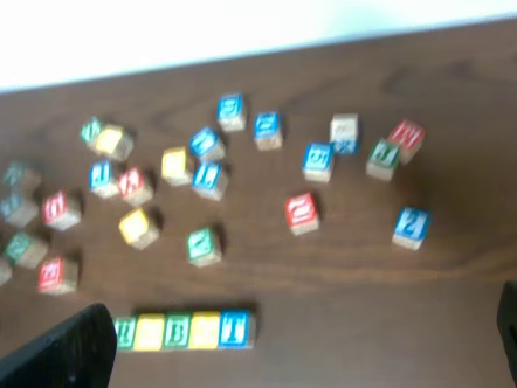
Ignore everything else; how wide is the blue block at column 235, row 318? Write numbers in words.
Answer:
three centimetres
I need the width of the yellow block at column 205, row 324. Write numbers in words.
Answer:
three centimetres
